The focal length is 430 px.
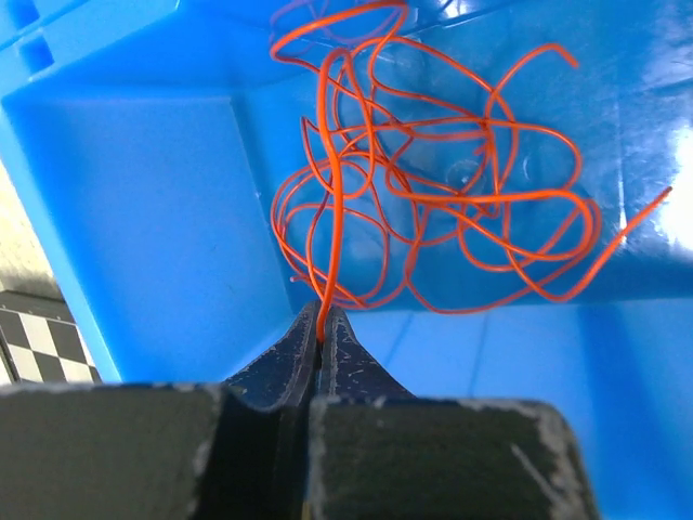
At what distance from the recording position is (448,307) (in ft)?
0.693

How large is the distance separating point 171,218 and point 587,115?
17.0 cm

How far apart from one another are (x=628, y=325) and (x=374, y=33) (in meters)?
0.158

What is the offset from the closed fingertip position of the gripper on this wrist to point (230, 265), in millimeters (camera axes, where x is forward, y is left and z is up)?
(56, 50, 16)

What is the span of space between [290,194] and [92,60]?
0.115 metres

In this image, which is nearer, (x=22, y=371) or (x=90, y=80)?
(x=90, y=80)

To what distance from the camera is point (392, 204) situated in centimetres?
20.3

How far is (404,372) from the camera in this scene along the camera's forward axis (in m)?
0.188

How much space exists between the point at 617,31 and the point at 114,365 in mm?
215

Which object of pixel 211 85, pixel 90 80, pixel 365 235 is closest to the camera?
pixel 90 80

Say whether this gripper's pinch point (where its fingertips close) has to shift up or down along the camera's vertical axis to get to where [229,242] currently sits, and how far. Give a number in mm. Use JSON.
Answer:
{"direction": "up", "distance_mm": 28}

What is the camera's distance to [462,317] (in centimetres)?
20.6

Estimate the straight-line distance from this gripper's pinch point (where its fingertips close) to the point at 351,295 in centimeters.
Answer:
6.9

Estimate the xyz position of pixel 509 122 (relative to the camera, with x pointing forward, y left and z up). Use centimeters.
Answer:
(16.9, -6.6, 5.6)

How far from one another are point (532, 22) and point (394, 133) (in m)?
0.067

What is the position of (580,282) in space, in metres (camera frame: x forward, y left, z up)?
(0.179, -0.101, -0.008)

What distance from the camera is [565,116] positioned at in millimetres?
164

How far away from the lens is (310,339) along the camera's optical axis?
107mm

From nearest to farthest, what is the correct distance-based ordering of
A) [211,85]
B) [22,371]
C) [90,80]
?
[90,80], [211,85], [22,371]

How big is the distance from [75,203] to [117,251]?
2.2 cm

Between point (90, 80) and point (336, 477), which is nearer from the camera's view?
point (336, 477)

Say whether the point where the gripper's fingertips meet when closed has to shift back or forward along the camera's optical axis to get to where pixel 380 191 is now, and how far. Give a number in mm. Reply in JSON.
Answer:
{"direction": "forward", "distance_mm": 54}

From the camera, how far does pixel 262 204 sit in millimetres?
228

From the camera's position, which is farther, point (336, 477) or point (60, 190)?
point (60, 190)

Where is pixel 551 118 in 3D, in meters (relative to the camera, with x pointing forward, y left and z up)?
(0.166, -0.081, 0.057)

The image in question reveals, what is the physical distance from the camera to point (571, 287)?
18.5 centimetres

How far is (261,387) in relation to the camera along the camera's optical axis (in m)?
0.077
